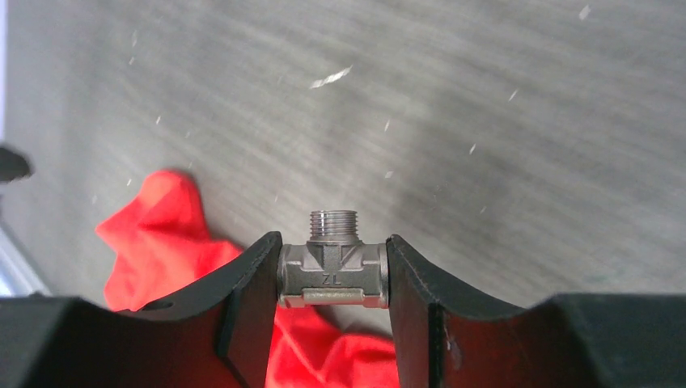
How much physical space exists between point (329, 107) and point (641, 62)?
132 millimetres

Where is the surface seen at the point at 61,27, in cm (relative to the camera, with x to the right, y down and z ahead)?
(-26.2, -16.2, 32.8)

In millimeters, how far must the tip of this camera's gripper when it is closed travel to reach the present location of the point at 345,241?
18

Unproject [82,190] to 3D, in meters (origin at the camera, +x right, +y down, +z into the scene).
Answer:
(-0.261, -0.008, 0.353)

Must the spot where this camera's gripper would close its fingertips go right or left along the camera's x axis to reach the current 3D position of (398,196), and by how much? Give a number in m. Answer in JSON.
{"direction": "right", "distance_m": 0.033}

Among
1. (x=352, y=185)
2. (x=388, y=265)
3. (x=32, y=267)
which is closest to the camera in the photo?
(x=388, y=265)

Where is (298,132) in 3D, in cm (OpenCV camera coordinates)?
(-2.4, -3.9, 20.5)

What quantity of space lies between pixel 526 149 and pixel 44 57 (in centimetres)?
45.3

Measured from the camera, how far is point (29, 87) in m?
0.38

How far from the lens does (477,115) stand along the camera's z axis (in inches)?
6.04

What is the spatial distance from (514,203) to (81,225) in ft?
1.35

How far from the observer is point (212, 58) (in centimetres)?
23.2

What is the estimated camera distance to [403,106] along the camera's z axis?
0.17m

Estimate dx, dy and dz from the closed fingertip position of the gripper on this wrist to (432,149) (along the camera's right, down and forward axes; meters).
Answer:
(0.047, -0.041, 0.017)

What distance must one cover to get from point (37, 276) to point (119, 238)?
1.008 feet

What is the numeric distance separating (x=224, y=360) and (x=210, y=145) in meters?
0.20

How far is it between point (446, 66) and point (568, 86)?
4.9 centimetres

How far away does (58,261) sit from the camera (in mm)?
412

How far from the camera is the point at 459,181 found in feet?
0.53

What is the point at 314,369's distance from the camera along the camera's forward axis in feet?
0.59

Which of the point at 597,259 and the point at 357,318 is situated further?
the point at 357,318

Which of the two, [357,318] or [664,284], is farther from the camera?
[357,318]

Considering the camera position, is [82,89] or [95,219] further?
[95,219]

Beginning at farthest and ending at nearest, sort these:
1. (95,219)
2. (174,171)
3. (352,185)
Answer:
1. (95,219)
2. (174,171)
3. (352,185)

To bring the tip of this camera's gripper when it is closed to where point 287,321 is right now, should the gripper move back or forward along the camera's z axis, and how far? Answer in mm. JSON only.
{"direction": "forward", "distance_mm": 46}

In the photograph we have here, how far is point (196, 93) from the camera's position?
244 millimetres

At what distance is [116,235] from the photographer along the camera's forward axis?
10.36 inches
